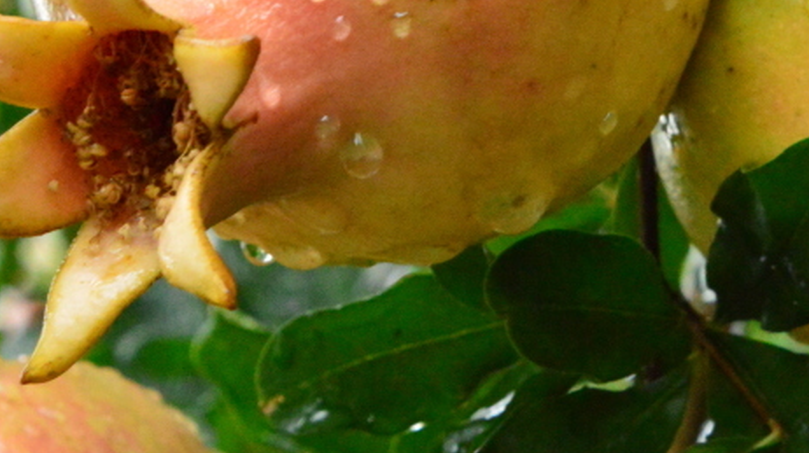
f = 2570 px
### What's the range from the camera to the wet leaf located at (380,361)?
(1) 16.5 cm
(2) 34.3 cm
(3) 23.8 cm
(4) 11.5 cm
2

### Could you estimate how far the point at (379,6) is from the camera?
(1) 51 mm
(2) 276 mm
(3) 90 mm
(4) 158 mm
2

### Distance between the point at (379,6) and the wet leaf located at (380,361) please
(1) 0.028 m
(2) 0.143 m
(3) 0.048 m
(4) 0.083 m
4

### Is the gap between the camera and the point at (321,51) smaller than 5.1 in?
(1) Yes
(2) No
2

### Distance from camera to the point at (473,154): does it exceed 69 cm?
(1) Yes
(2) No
2

